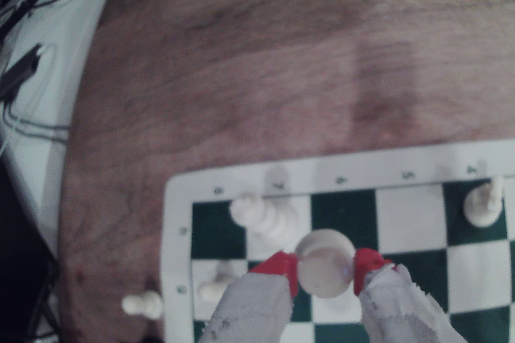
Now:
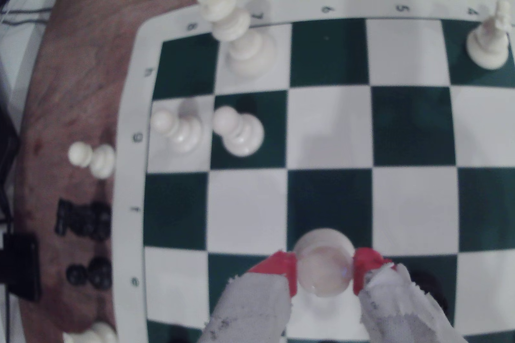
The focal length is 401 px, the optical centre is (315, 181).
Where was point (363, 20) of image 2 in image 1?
[374, 190]
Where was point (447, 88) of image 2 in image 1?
[444, 250]
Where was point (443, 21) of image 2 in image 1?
[444, 184]
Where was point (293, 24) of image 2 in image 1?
[311, 196]
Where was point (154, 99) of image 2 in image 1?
[192, 258]
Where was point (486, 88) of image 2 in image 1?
[478, 244]
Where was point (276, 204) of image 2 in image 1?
out of view
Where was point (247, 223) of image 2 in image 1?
out of view
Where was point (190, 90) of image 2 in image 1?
[225, 254]
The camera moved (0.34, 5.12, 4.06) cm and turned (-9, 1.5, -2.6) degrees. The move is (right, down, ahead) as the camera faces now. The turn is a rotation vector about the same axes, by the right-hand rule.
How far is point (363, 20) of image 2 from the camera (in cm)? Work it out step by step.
In image 1: (374, 190)
Lens distortion: too large to triangulate
Depth ≈ 18.2 cm
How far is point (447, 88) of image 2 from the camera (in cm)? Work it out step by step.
In image 1: (444, 250)
Lens distortion: too large to triangulate
Depth ≈ 17.1 cm
